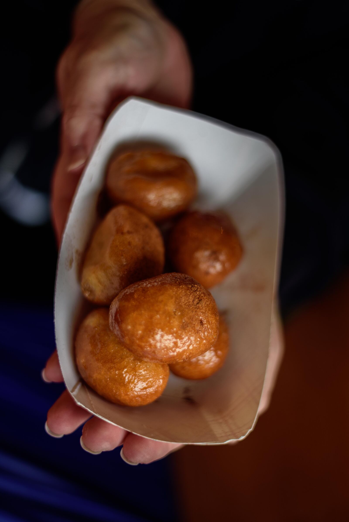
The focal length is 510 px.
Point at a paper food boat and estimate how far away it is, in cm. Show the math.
Pixel: (240, 296)
Edge pixels: (185, 442), (193, 113)
Size in the image = sqrt((193 - 185)^2 + (442 - 113)^2) = 329 px
True size ≈ 16.1 cm
Depth = focal length * true size / size in the image = 510 * 16.1 / 329 = 25.0 cm
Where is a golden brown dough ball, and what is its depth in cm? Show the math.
Pixel: (165, 318)
Edge pixels: (109, 316), (218, 321)
Size in the image = sqrt((218 - 109)^2 + (321 - 316)^2) = 109 px
True size ≈ 4.1 cm
Depth = focal length * true size / size in the image = 510 * 4.1 / 109 = 19.2 cm
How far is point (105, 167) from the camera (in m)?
0.25
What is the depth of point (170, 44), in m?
0.33
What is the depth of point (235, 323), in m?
0.25
